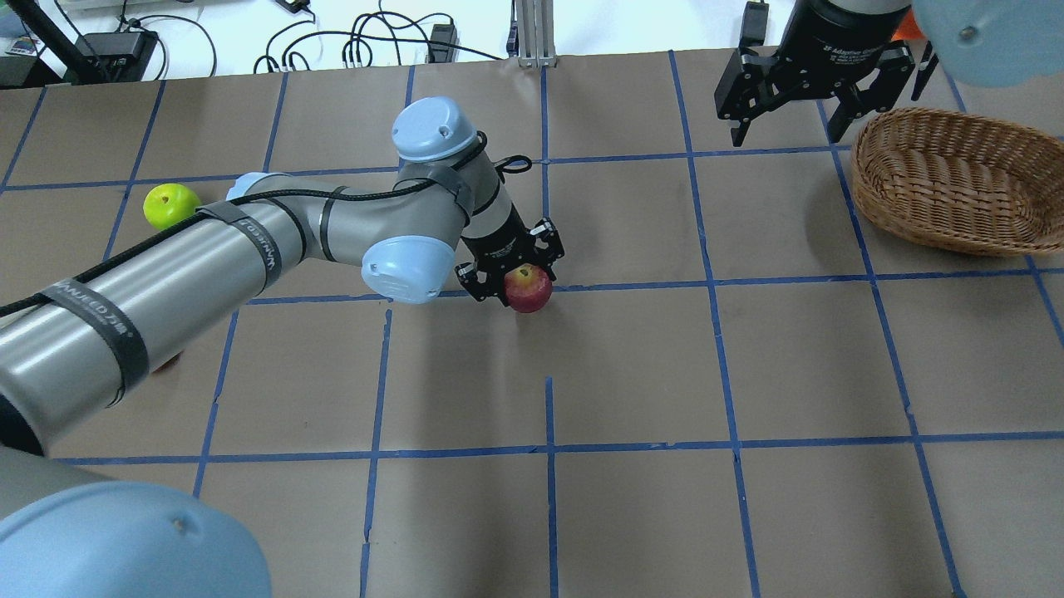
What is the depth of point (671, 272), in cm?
88.5
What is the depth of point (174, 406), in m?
0.84
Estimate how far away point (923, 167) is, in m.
0.91
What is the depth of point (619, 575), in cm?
71.6
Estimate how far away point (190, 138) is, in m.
1.04
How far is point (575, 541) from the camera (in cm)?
73.6
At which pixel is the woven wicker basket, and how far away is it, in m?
(969, 183), 0.900 m
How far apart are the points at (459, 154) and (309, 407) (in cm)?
47.0
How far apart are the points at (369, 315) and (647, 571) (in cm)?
52.6
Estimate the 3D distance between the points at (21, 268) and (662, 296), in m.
1.03
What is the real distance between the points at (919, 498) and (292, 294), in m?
0.92
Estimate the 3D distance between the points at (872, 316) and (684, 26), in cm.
71.5
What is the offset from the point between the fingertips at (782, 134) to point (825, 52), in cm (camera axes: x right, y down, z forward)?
-2.8, -2.1, -13.9
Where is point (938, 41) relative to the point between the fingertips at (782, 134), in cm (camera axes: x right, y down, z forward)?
-4.8, 3.6, -28.7
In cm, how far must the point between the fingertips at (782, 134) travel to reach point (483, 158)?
29.5
